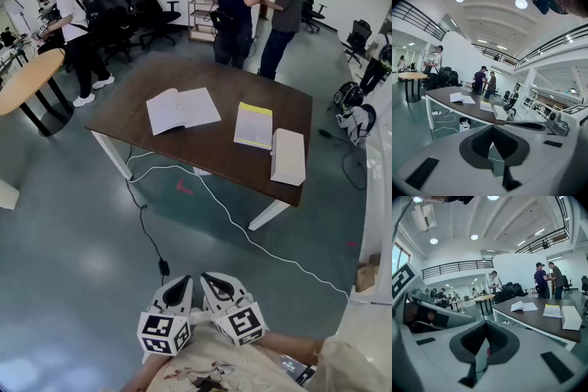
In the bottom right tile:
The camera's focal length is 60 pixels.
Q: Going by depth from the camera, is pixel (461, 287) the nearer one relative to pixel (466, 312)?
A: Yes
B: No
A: B
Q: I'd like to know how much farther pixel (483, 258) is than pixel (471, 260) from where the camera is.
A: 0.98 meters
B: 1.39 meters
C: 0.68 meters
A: A
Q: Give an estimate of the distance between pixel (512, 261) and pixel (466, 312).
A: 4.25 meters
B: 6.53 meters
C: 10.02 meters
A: A
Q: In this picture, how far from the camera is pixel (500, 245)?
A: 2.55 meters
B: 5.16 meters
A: B
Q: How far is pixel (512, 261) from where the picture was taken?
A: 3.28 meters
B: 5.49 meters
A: A
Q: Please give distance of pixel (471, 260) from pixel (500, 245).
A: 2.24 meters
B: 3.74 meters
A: B
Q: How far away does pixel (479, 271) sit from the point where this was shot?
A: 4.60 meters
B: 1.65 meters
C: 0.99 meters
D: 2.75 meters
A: A
